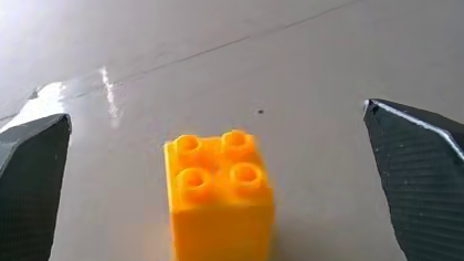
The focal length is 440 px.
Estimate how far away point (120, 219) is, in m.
0.16
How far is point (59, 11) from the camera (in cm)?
34.7
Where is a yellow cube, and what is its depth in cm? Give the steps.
Position in the image: (221, 206)
Edges: (170, 211), (273, 201)
Size in the image = √((273 - 170)² + (211 - 201)²) = 103 px
Physical size ≈ 2.9 cm
Distance = focal length · physical size / size in the image = 440 · 2.9 / 103 = 12.4 cm
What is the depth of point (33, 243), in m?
0.08
